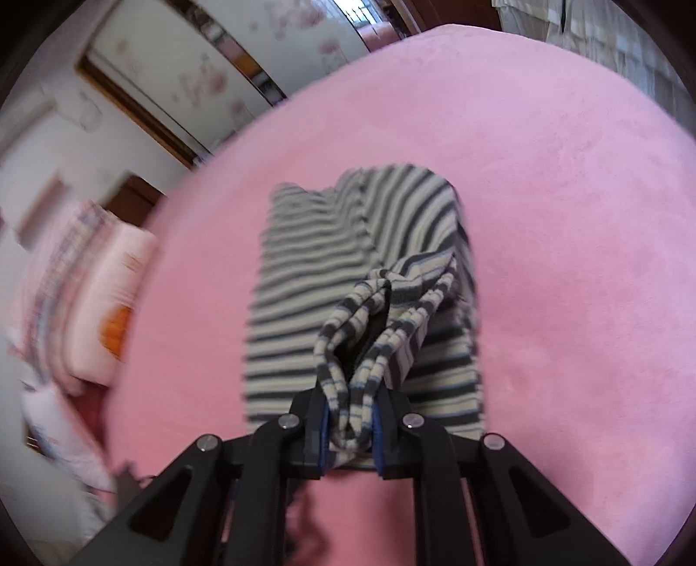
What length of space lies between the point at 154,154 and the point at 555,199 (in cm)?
242.0

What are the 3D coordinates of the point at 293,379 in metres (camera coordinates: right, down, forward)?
(-0.044, 0.076, 0.199)

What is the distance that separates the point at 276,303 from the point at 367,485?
177 millimetres

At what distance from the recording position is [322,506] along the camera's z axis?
0.450 feet

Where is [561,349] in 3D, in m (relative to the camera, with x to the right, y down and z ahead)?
(0.126, 0.037, 0.116)

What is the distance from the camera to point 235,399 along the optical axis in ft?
0.762

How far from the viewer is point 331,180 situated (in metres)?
0.359

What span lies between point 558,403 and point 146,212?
1.948 metres

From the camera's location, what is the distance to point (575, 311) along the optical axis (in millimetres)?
121

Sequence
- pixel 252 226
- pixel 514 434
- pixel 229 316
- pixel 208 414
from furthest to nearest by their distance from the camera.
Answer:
pixel 252 226 > pixel 229 316 > pixel 208 414 > pixel 514 434

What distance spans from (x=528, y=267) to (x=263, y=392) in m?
0.230

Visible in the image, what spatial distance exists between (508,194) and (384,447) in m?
0.219

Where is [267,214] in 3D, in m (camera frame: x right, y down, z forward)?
(-0.130, -0.112, 0.413)

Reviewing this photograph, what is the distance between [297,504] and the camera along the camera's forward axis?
0.146 m

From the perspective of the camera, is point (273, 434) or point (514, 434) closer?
point (273, 434)

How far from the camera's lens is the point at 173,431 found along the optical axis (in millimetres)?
265

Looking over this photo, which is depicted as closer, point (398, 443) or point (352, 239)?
point (398, 443)

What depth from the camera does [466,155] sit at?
24.5cm

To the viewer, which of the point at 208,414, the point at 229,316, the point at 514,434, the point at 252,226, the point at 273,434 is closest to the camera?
the point at 273,434

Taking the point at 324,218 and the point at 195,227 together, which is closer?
the point at 324,218

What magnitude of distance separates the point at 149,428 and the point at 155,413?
36mm

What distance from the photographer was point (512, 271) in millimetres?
159

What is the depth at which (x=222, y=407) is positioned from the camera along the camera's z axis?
0.237 metres
